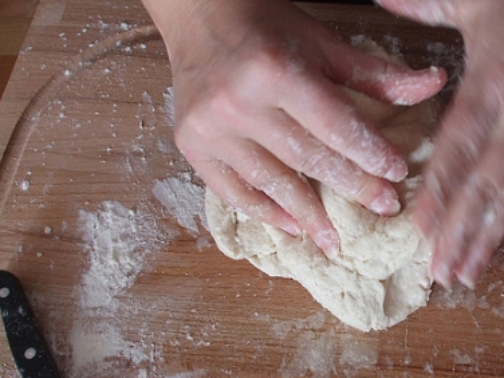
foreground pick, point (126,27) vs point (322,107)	point (322,107)
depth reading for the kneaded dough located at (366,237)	551 millimeters
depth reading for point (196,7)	524 millimeters
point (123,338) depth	582 millimeters
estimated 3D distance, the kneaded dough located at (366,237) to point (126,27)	286 millimeters
